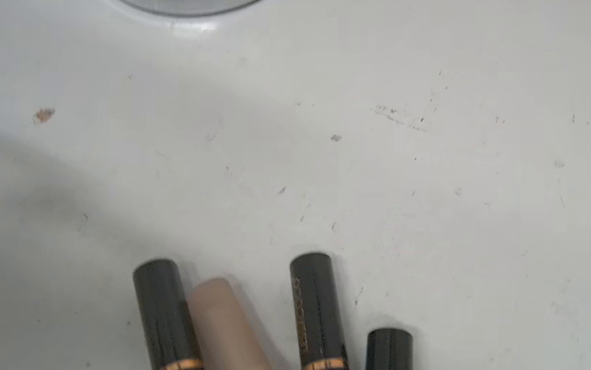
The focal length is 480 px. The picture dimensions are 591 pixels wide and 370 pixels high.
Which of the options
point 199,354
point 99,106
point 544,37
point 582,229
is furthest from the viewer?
point 544,37

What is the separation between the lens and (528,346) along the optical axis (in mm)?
211

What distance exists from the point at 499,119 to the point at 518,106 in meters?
0.017

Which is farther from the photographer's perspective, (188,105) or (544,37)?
(544,37)

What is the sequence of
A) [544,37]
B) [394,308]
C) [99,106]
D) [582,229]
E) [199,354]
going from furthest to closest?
1. [544,37]
2. [99,106]
3. [582,229]
4. [394,308]
5. [199,354]

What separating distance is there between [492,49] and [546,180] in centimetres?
10.3

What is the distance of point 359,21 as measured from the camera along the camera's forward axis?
34.4 centimetres

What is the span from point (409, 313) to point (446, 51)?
0.591 feet

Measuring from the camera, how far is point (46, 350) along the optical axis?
0.685 feet

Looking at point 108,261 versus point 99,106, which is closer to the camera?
point 108,261

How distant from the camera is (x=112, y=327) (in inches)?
8.48

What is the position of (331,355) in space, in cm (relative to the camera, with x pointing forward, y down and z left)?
(19.2, 6.7, -1.6)

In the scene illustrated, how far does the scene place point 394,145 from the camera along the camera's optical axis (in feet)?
0.916

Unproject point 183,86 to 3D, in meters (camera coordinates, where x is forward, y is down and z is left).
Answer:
(0.305, -0.054, 0.067)

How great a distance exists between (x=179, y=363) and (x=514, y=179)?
19.9 centimetres

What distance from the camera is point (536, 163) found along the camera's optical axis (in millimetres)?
273

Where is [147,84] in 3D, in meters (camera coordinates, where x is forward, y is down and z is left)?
(0.307, -0.056, 0.090)

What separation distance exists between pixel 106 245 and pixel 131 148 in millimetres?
60

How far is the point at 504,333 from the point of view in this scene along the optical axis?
215 millimetres

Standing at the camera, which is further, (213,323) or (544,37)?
(544,37)

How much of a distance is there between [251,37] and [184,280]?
17.1cm

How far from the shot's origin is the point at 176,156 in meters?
0.273

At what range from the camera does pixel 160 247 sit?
0.787ft
